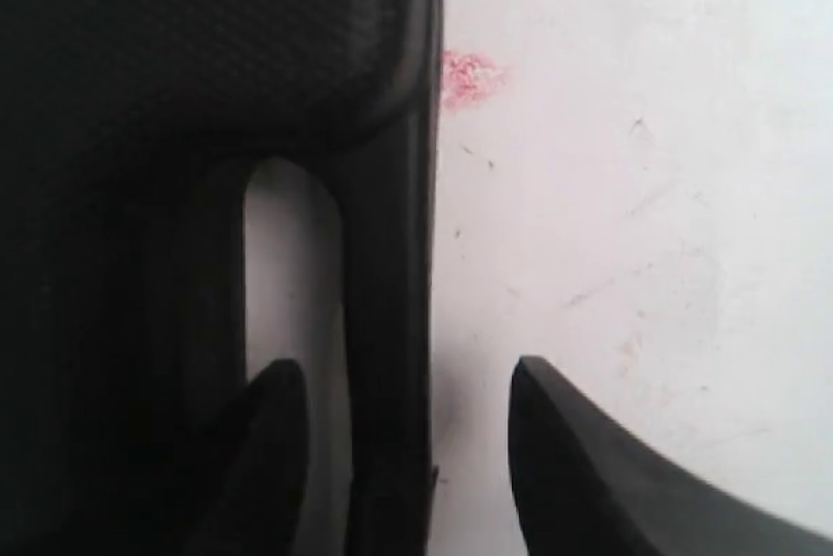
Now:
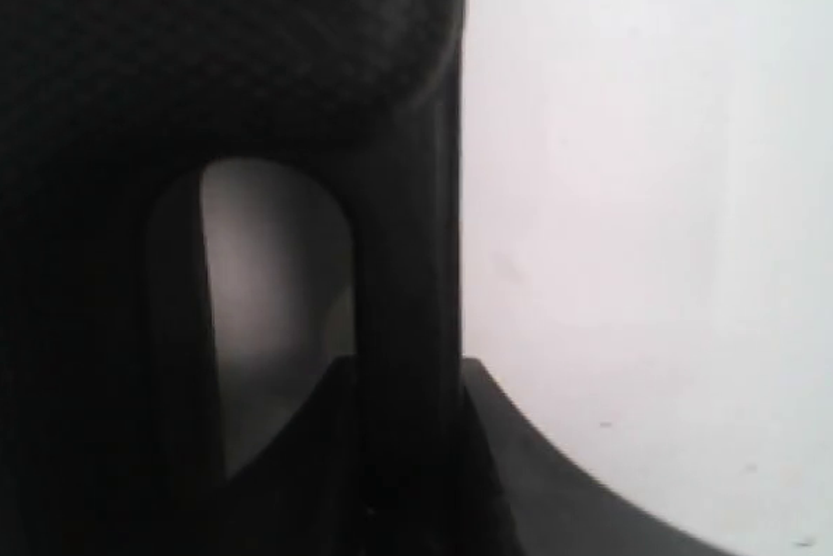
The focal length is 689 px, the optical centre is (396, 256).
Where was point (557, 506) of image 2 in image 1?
on the gripper
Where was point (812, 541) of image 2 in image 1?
out of view
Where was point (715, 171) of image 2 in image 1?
out of view
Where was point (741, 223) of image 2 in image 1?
out of view
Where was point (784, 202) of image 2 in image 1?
out of view
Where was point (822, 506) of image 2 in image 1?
out of view
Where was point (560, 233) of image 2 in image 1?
out of view
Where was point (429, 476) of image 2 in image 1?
on the gripper
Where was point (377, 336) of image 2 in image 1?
moved
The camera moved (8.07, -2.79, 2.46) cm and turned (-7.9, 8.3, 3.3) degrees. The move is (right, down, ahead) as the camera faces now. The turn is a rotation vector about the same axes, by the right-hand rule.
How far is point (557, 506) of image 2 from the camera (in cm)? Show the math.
In image 1: it moves with the camera, so can't triangulate
Depth ≈ 7.1 cm
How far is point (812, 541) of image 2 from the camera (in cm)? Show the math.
In image 1: out of view, so can't triangulate
Depth ≈ 14.8 cm
